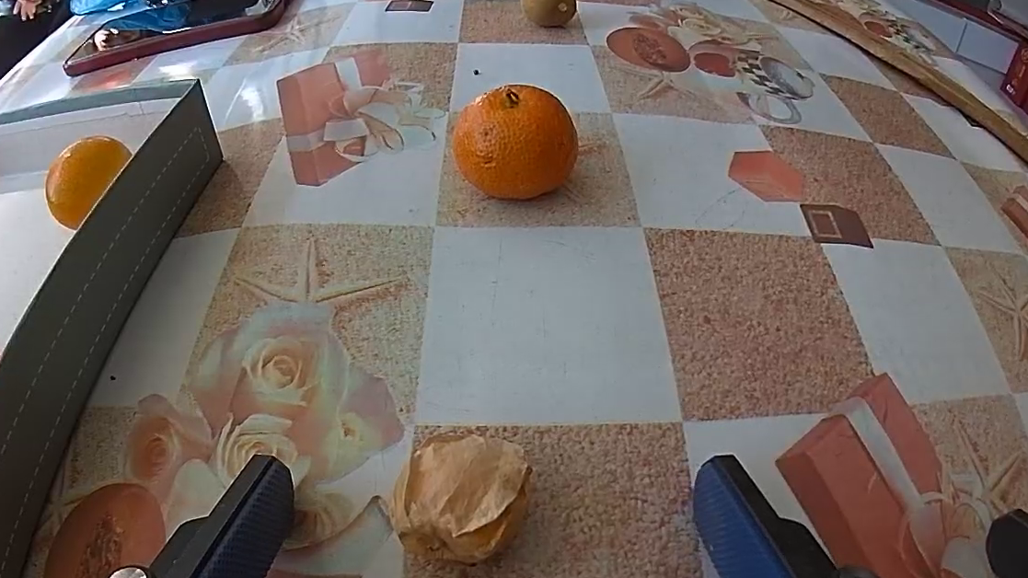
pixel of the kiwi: column 548, row 3
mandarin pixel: column 514, row 140
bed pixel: Not visible.
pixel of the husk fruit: column 465, row 495
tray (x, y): column 72, row 273
